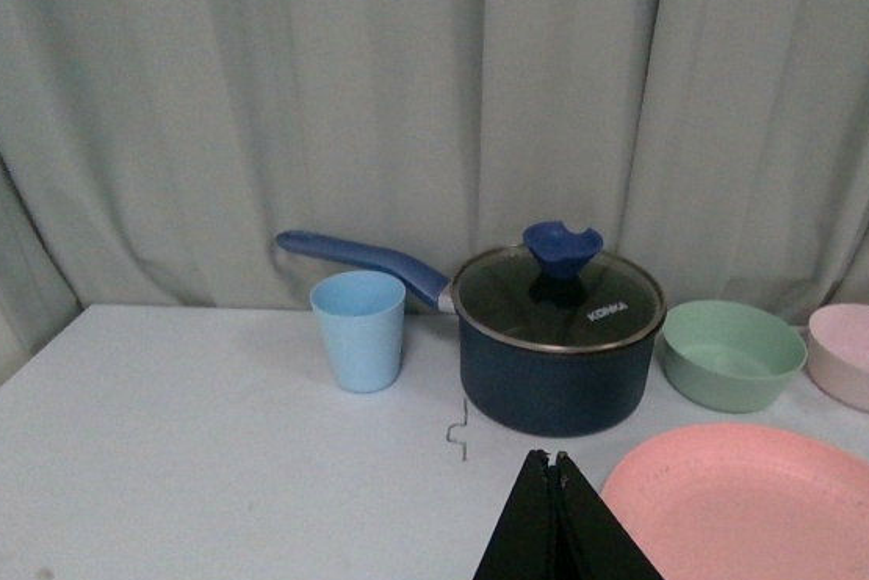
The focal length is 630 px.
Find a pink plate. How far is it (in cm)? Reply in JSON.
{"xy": [829, 577], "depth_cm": 37.1}
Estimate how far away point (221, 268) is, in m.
0.587
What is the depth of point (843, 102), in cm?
49.2
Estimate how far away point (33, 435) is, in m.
0.482
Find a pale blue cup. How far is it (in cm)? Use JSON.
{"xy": [356, 303], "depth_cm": 53.3}
